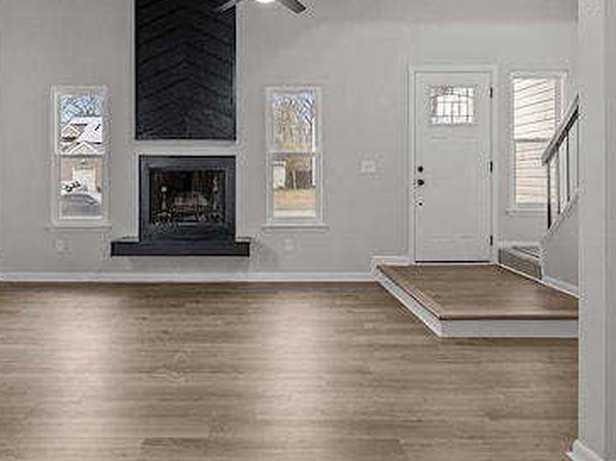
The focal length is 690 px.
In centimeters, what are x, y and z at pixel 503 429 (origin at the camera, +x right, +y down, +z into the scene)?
(88, 90, 325)

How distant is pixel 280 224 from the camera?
7317 mm

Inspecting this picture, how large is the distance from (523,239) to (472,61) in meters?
2.00

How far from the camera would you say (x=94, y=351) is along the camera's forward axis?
4429 mm

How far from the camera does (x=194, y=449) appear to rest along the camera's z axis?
9.53 feet

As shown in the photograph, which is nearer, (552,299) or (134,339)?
(134,339)

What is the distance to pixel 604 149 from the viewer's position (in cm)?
269

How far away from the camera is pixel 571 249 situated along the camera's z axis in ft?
19.7

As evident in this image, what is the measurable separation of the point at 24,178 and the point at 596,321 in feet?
19.8

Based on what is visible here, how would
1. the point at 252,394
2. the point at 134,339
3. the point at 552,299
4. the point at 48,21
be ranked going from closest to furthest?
the point at 252,394 → the point at 134,339 → the point at 552,299 → the point at 48,21

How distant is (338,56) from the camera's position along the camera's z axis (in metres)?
7.27

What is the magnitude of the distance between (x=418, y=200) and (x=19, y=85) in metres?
4.44

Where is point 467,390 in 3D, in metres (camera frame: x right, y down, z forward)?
(0.85, 0.86, 3.82)

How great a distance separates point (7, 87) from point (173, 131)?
6.08ft

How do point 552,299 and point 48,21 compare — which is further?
point 48,21

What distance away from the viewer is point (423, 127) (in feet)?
24.3

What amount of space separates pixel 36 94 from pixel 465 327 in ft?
16.4

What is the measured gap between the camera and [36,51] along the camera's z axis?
23.1 feet

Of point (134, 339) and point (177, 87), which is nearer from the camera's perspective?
point (134, 339)

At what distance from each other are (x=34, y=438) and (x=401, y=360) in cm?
228

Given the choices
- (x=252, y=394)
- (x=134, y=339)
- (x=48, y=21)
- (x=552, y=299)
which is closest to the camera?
(x=252, y=394)

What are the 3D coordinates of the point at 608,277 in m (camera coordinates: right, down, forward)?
(1.14, 0.17, 2.70)

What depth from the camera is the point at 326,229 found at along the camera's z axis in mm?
7373
